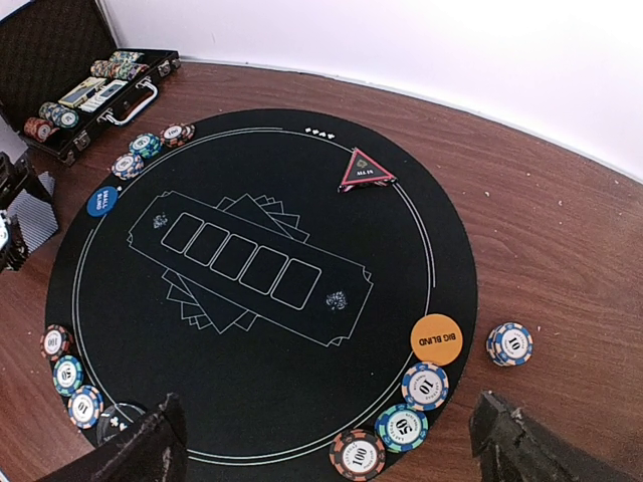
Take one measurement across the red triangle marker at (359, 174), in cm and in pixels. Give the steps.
True span ≈ 4.7 cm
Edges: (346, 169), (384, 185)
Span in the image = √((384 - 346)² + (185 - 169)²) = 41 px
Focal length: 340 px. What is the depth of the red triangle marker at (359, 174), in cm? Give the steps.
Distance from the camera = focal length × true span / span in the image = 340 × 4.7 / 41 = 39.0 cm
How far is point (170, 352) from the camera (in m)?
0.28
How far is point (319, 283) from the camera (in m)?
0.32
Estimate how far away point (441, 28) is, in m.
0.40
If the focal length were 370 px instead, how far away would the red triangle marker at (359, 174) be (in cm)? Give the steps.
Distance from the camera = focal length × true span / span in the image = 370 × 4.7 / 41 = 42.4 cm
